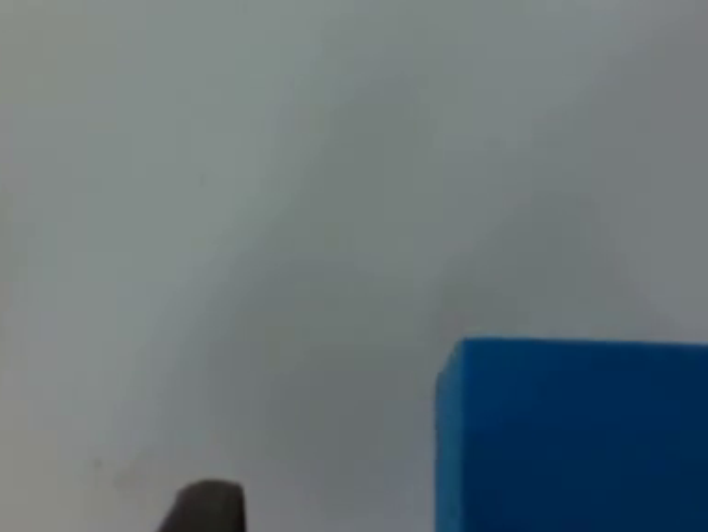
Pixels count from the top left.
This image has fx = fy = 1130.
distance camera the table at (x=167, y=56)
Round it. Tell me briefly.
Answer: The depth at the table at (x=167, y=56) is 9 inches.
Pixel (x=236, y=236) — depth? Round it. Tell me briefly.
Answer: Pixel (x=236, y=236) appears at a camera distance of 9 inches.
Where along the depth axis is pixel (x=603, y=301), counting from the camera? Round it. Tell me briefly.
Answer: Pixel (x=603, y=301) lies at roughly 9 inches from the camera.
How much distance separates the camera from pixel (x=25, y=468)? Round it. Answer in a sentence.
Answer: Seen from the camera, pixel (x=25, y=468) lies at a depth of 8 inches.
In this photo, does pixel (x=275, y=367) lie less than 4 inches from the point the shot was taken from? True or false?
Answer: False.
Would you say pixel (x=412, y=119) sits under 20 inches away from the camera? True or false?
Answer: True.
